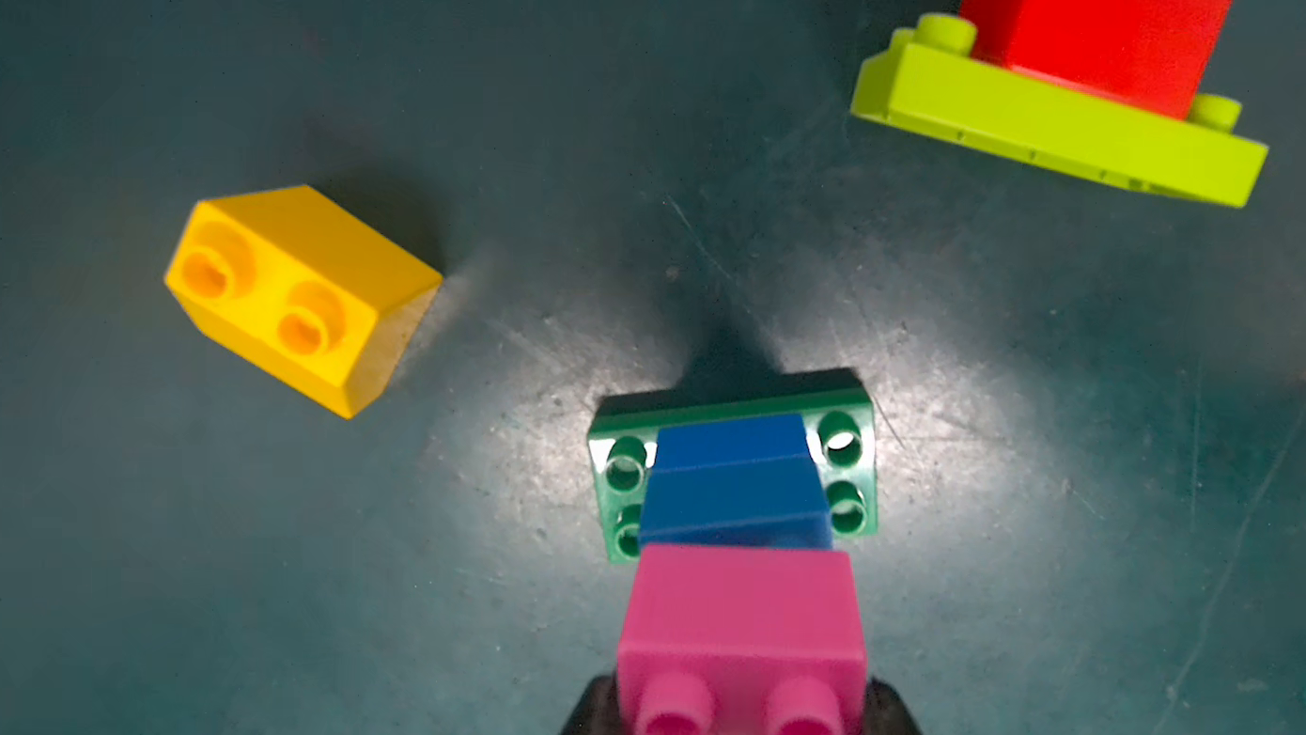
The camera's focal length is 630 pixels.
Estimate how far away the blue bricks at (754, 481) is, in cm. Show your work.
Physical size ~ 3.1 cm
Edge pixels: (646, 480), (820, 482)
Size in the image = sqrt((820 - 646)**2 + (482 - 480)**2) = 174 px
Depth = focal length * physical size / size in the image = 630 * 3.1 / 174 = 11.2 cm
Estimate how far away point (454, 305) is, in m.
0.136
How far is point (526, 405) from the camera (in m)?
0.143
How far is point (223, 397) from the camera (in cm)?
14.1
